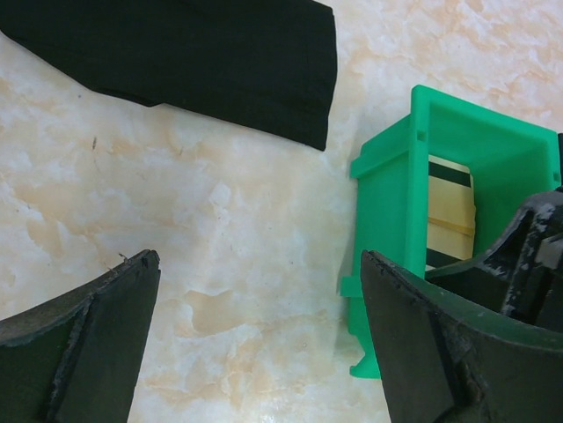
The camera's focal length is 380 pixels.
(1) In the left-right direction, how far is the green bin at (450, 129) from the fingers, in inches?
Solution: right 5.4in
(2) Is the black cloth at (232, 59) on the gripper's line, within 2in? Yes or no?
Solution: yes
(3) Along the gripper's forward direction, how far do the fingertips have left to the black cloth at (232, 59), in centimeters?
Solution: 18.3cm
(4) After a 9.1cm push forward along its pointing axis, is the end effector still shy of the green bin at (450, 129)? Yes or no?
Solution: yes
